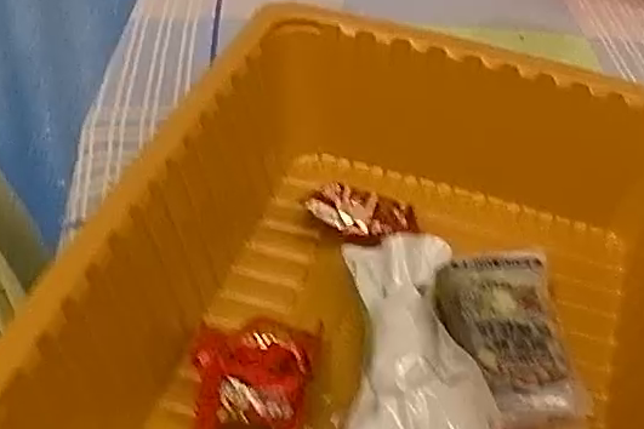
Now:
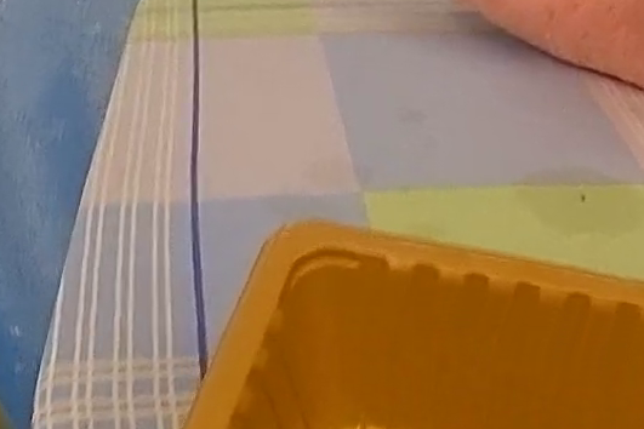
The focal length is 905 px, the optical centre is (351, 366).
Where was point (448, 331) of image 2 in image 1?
[381, 81]
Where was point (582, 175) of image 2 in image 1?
[525, 25]
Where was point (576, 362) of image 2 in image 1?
[473, 109]
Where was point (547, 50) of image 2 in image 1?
out of view
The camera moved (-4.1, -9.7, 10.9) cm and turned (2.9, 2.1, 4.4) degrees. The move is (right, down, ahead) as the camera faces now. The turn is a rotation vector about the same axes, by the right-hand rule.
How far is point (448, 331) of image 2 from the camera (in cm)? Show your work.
In image 1: (381, 81)
Lens distortion: too large to triangulate
Estimated depth ≈ 29.0 cm
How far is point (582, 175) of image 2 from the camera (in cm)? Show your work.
In image 1: (525, 25)
Lens distortion: too large to triangulate
Estimated depth ≈ 43.1 cm
